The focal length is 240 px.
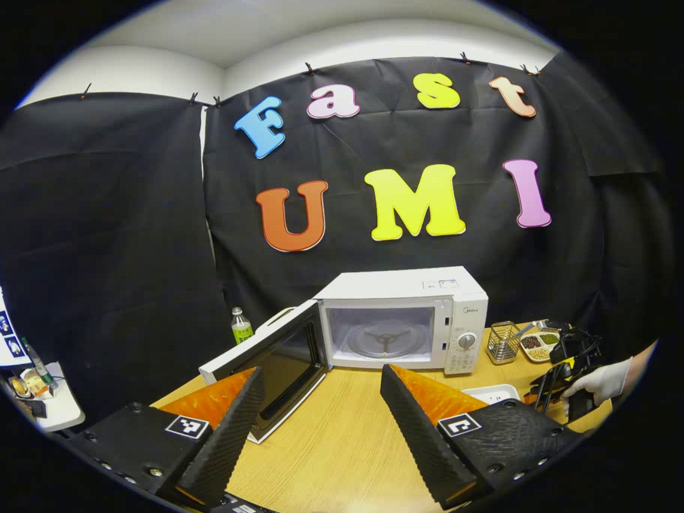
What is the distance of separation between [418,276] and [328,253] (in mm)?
367

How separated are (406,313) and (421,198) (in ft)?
1.445

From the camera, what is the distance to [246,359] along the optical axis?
0.312 metres

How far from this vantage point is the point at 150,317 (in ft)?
2.218

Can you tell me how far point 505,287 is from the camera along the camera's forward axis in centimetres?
71.5

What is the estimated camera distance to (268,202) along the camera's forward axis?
2.903 feet

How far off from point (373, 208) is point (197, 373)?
105.4 cm

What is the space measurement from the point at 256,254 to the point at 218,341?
0.470m

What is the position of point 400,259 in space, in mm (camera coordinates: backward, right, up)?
(-818, 206, -10)

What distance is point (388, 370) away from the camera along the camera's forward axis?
0.133 metres

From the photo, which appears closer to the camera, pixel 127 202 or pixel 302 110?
pixel 127 202

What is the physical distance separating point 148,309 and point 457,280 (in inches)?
40.99

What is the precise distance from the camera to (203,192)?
904 mm

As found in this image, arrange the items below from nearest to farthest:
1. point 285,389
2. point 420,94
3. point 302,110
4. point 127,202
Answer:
1. point 285,389
2. point 127,202
3. point 420,94
4. point 302,110

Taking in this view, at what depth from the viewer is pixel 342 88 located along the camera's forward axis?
77.6 centimetres

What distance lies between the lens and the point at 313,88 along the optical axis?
801 millimetres

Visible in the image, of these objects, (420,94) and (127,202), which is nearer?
(127,202)

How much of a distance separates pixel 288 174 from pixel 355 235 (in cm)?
38.0

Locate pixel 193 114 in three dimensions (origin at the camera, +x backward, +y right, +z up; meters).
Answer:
(-0.804, -0.710, 0.807)

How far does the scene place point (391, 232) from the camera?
2.681ft

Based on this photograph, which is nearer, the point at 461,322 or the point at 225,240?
the point at 461,322

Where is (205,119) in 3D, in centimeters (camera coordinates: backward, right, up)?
(-90.8, -69.8, 82.9)

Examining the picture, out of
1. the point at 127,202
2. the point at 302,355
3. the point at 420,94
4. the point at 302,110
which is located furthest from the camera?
the point at 302,110
